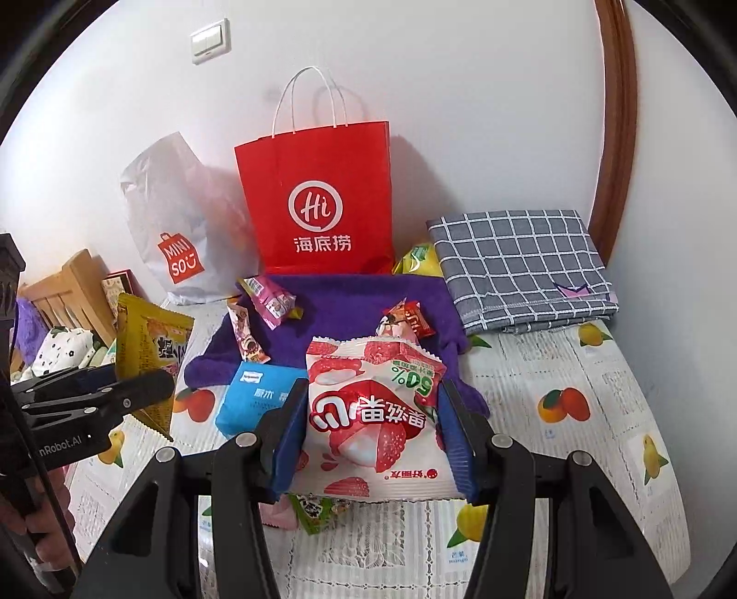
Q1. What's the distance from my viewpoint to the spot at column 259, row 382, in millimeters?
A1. around 275mm

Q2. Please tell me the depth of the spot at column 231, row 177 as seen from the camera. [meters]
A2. around 0.476m

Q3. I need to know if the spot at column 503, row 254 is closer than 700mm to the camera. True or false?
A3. true

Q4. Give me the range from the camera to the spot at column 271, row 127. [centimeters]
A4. around 41.6cm

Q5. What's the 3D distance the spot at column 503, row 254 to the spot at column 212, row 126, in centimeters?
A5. around 60.7cm

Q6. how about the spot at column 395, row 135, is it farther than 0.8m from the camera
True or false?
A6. false

